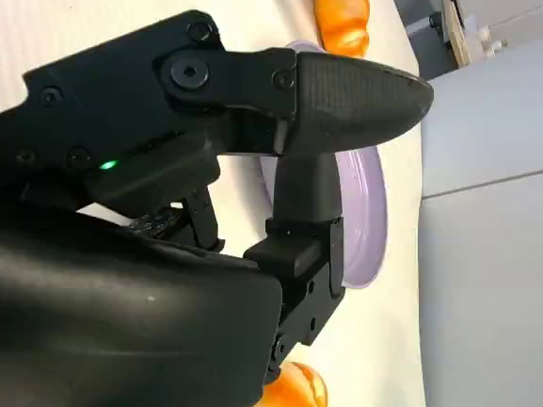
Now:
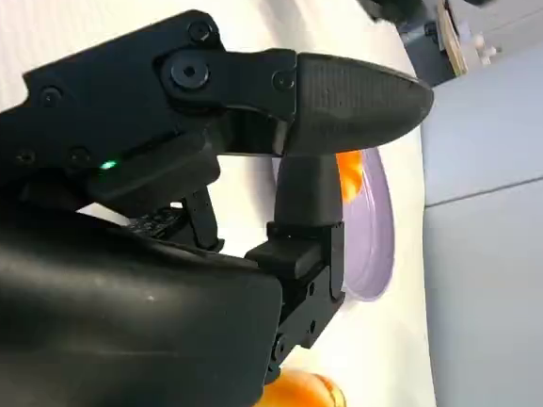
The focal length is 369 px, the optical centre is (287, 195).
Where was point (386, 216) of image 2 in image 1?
[379, 204]
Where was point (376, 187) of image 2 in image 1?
[371, 177]
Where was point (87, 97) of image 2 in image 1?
on the gripper
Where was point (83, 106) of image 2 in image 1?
on the gripper
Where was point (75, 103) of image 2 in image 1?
on the gripper
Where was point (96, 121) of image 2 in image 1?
on the gripper
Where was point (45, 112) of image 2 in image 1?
on the gripper
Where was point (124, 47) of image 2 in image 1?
on the gripper
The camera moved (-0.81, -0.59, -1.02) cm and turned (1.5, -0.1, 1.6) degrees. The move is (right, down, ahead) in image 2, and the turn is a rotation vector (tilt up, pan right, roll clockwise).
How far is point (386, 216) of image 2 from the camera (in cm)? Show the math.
In image 1: (379, 204)
Lens distortion: small
With the camera's turn undone = (379, 204) rotated by (-1.5, 0.1, -1.6) degrees = (380, 211)
Disparity in x = 380 - 386 = -6 px, too small to triangulate
Estimated depth ≈ 37.9 cm
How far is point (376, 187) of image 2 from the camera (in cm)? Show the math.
In image 1: (371, 177)
Lens distortion: small
With the camera's turn undone = (371, 177) rotated by (-1.5, 0.1, -1.6) degrees = (371, 184)
Disparity in x = 371 - 376 = -5 px, too small to triangulate
Estimated depth ≈ 39.1 cm
